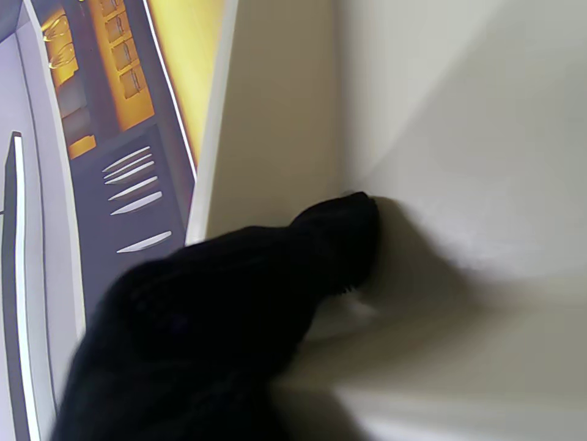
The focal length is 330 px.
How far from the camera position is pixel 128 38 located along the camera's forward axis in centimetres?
52.6

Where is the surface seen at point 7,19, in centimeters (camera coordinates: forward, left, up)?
(60.6, 51.8, 36.3)

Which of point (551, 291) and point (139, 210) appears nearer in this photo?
point (551, 291)

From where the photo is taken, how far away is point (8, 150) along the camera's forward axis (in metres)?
0.559

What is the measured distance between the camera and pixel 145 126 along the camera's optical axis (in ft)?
1.630

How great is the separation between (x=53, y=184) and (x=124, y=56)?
229mm

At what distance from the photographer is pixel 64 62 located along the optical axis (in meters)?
0.563

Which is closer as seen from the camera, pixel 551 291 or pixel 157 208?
pixel 551 291

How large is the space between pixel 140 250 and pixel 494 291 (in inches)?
18.14

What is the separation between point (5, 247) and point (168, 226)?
0.278 meters

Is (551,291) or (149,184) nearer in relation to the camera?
(551,291)

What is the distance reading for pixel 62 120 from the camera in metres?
0.546

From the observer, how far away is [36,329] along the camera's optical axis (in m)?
0.474

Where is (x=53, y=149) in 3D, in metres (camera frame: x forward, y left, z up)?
(0.540, 0.386, 0.113)

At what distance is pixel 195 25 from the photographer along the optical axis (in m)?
0.468

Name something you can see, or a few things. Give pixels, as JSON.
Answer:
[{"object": "tray wall", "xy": [499, 153]}]

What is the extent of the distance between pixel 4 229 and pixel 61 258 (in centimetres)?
11.7

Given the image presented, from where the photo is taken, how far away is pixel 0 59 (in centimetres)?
60.6
